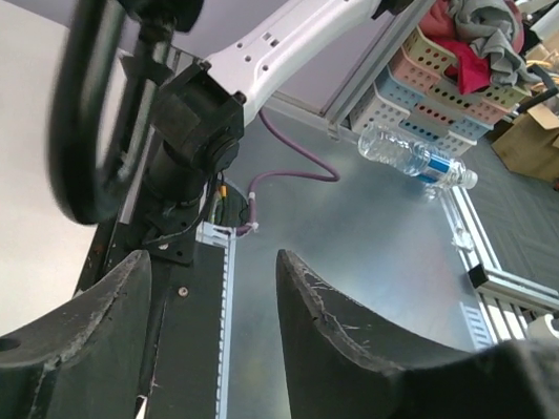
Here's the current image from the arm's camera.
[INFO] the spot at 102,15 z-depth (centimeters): 6.7
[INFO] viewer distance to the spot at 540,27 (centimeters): 117.9
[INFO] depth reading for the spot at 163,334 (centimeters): 39.2
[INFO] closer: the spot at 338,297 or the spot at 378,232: spot at 338,297
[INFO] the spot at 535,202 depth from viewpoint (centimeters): 315.8
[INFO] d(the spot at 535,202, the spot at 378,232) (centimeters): 291.9
